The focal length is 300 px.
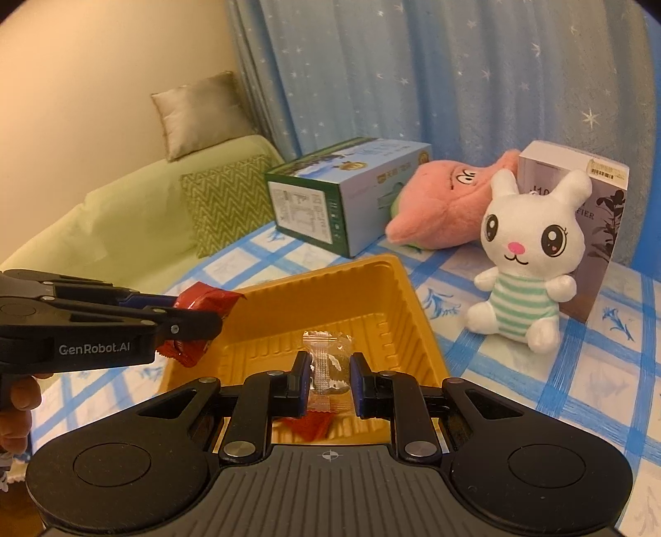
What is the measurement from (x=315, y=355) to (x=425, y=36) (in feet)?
2.482

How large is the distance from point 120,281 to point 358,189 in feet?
4.204

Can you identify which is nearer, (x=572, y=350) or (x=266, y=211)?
(x=572, y=350)

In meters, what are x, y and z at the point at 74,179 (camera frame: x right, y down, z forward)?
(-1.247, -0.520, 1.051)

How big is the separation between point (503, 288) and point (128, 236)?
4.551 ft

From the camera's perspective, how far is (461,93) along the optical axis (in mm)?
505

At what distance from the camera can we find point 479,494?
0.041 metres

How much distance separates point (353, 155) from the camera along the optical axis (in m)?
0.532

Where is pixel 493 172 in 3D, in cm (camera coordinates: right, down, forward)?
(20.4, -14.2, 33.0)

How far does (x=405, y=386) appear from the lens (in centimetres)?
8.8

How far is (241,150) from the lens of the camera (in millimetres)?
1267

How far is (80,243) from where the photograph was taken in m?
1.035

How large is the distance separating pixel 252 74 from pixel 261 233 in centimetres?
109.6

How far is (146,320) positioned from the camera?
0.128 metres

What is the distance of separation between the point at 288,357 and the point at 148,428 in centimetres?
30.4

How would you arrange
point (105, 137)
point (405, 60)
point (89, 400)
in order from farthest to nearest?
point (105, 137) → point (405, 60) → point (89, 400)

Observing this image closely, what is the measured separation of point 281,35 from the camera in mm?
924

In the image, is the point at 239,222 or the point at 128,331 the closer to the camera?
the point at 128,331

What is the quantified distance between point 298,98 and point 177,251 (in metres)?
0.864

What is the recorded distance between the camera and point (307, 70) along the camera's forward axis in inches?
38.46

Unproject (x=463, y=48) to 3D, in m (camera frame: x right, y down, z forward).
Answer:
(0.260, -0.462, 0.427)

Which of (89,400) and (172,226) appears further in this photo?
(172,226)

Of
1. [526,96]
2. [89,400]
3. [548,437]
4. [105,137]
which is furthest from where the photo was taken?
[105,137]
